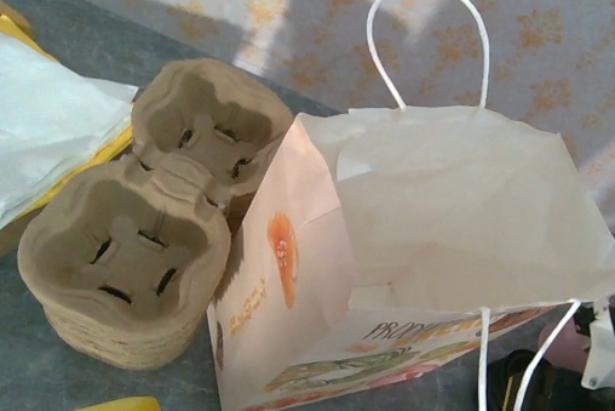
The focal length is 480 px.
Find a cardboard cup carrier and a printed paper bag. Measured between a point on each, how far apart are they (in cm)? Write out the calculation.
Cardboard cup carrier: pixel (122, 258), depth: about 32.2 cm
Printed paper bag: pixel (395, 222), depth: about 40.8 cm
Gap in the image plane: about 19.0 cm
Depth gap = 40.8 - 32.2 = 8.6 cm
Distance = sqrt(gap in the image plane^2 + depth gap^2) = sqrt(19.0^2 + 8.6^2) = 20.9 cm
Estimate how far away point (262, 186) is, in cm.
28.9
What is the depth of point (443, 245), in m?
0.459
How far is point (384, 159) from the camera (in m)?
0.311
